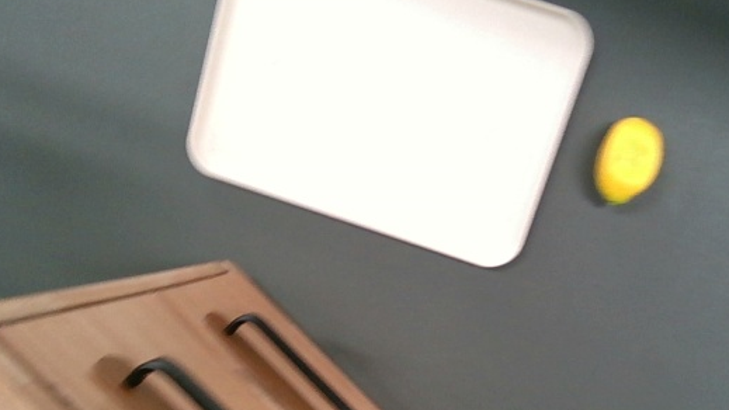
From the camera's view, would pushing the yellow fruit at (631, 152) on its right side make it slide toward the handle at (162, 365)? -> Yes
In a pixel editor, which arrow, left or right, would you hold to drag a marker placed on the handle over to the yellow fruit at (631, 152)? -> Right
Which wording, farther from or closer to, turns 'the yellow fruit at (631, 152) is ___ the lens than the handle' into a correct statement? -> Farther from
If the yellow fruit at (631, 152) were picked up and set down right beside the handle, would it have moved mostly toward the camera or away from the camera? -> Toward the camera
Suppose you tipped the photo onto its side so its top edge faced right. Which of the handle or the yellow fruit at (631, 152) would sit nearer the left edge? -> The handle
